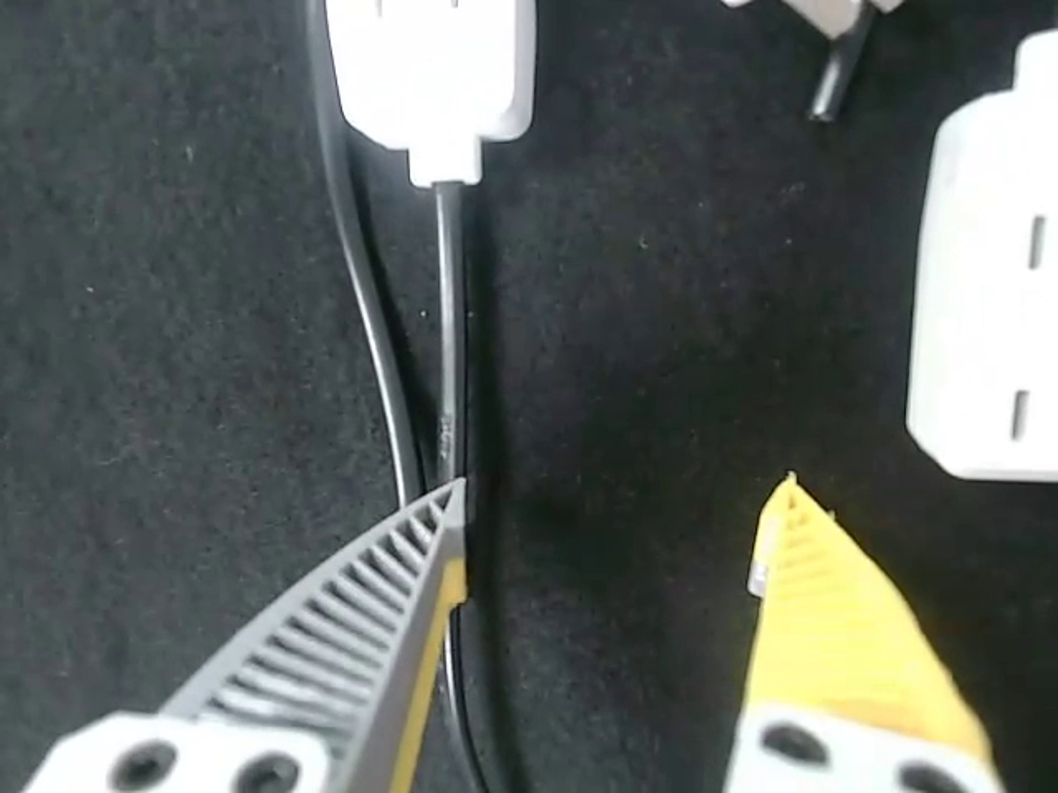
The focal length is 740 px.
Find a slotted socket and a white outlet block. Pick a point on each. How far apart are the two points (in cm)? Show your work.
Slotted socket: at (992, 299), depth ≈ 10.0 cm
White outlet block: at (433, 65), depth ≈ 11.1 cm
Difference in the image plane ≈ 8.4 cm
Depth difference = 11.1 - 10.0 = 1.1 cm
Straight-line distance = √(difference in the image plane² + depth difference²) = √(8.4² + 1.1²) = 8.5 cm
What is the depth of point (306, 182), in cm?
13.4
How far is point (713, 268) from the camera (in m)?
0.120
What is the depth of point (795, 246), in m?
0.118
